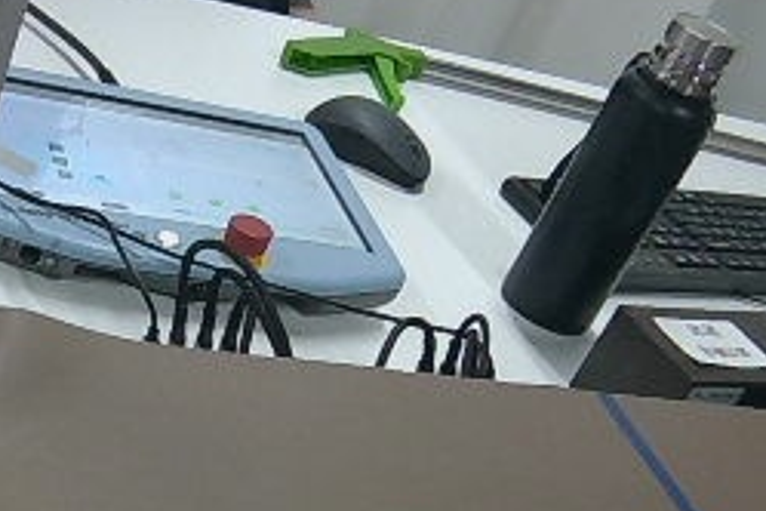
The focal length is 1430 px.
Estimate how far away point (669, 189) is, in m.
0.973
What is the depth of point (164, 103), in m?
1.031
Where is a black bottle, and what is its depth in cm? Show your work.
Pixel: (607, 189)
Edges: (529, 319), (712, 24)
Apparent size = sqrt((712 - 529)^2 + (319 - 24)^2) = 347 px
Actual size ≈ 23.1 cm
Distance = focal length * actual size / apparent size = 1430 * 23.1 / 347 = 95.2 cm
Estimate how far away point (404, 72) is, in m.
1.312
